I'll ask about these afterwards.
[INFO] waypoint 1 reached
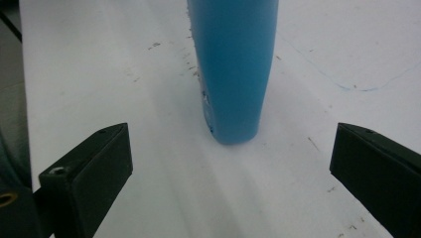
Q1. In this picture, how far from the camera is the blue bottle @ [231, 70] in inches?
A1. 4.8 in

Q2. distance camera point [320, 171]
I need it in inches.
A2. 7.0 in

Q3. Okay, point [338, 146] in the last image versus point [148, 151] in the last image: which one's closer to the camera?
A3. point [338, 146] in the last image

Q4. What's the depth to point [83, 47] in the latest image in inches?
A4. 11.2 in

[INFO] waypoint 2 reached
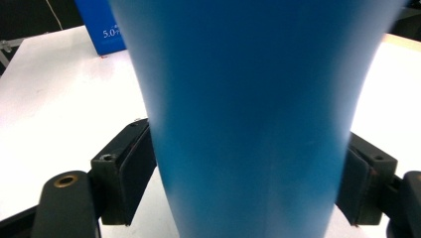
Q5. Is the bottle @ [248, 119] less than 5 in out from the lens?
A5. yes

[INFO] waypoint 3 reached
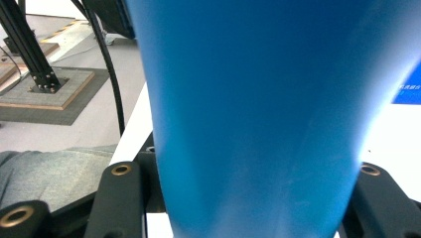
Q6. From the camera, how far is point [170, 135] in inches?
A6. 2.1 in

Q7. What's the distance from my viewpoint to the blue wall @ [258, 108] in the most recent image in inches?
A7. 1.6 in

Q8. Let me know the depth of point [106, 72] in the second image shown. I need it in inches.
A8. 11.7 in

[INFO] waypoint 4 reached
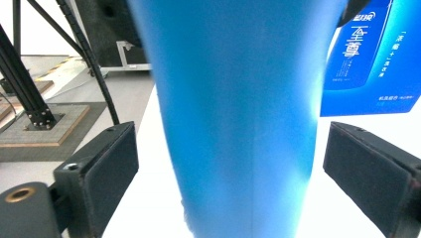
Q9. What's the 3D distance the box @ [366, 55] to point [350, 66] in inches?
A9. 0.8 in

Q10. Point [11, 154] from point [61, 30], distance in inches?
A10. 43.7 in

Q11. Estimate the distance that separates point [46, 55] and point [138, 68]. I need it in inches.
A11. 59.6 in

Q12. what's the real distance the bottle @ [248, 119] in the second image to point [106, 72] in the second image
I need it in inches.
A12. 11.5 in

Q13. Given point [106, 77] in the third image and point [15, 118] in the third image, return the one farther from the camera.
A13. point [106, 77] in the third image

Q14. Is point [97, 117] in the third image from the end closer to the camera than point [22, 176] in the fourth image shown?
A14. yes

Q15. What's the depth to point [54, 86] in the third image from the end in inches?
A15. 11.0 in

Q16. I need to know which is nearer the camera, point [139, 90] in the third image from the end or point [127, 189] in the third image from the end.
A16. point [127, 189] in the third image from the end

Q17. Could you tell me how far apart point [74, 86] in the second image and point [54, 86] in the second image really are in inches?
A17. 1.2 in

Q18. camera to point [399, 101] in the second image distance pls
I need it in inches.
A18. 7.9 in

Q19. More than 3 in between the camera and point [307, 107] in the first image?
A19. yes

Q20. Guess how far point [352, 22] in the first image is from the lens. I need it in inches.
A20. 10.4 in

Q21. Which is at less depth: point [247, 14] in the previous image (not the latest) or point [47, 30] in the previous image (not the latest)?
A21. point [247, 14] in the previous image (not the latest)

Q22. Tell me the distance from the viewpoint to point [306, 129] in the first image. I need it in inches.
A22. 7.8 in

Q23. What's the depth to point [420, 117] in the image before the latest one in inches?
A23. 10.4 in

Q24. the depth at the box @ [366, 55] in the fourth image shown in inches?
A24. 9.8 in

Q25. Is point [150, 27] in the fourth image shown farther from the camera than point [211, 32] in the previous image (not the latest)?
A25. yes

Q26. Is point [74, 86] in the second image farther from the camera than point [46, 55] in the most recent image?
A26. no

